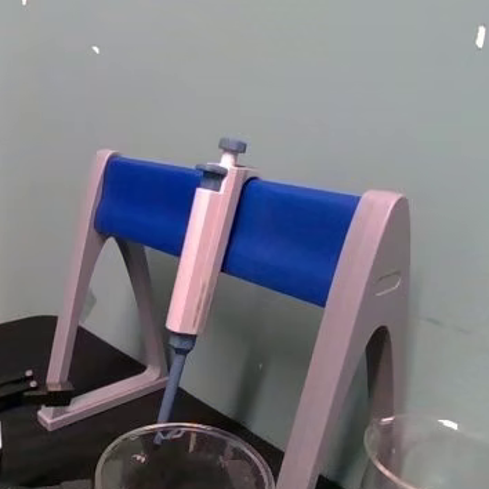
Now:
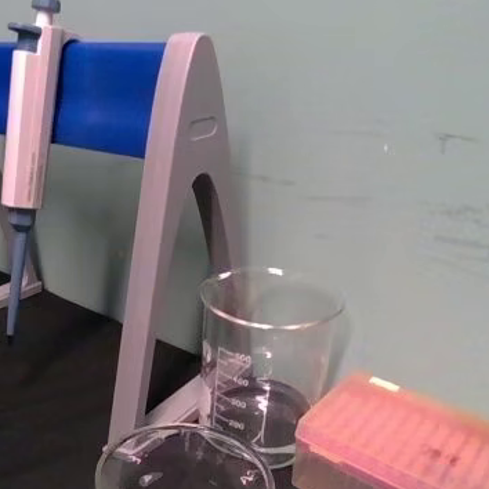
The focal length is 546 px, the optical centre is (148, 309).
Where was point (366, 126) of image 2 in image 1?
out of view
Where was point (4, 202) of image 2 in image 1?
[169, 325]
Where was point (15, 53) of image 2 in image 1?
[199, 190]
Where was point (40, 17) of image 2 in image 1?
[226, 157]
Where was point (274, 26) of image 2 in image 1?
[464, 177]
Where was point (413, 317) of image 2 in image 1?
out of view
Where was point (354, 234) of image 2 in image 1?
out of view
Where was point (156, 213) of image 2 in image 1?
[333, 365]
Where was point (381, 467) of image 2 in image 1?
out of view
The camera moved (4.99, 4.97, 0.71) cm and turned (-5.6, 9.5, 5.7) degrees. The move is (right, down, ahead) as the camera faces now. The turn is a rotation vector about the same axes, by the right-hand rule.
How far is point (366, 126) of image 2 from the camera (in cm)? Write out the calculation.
Match in image 1: out of view, so can't triangulate
Estimated depth ~ 34.1 cm
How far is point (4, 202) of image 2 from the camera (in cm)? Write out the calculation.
Match in image 1: (169, 325)
Lens distortion: small
With the camera's turn undone = (169, 325) rotated by (5.6, -9.5, -5.7) degrees = (77, 274)
Shift in x = 77 - 4 = 73 px
Pixels from centre = 77 - 148 = -71 px
Depth = (focal length * move right - pixels from centre * move ahead) / shift = (546 * 4.99 - (-71) * 0.71) / 73 = (2724.54 - (-50.41)) / 73 = 2774.95 / 73 = 38.0 cm
